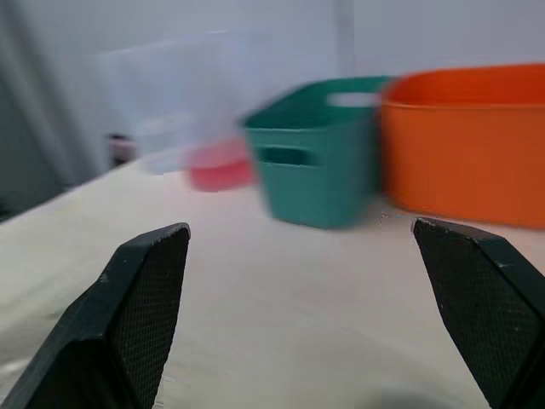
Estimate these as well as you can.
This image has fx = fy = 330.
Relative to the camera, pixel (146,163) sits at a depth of 0.78 m.
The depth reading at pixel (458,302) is 0.08 m.
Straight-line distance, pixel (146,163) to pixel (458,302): 0.79 m.
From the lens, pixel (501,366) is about 0.06 m away.
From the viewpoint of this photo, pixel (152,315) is 0.07 m away.
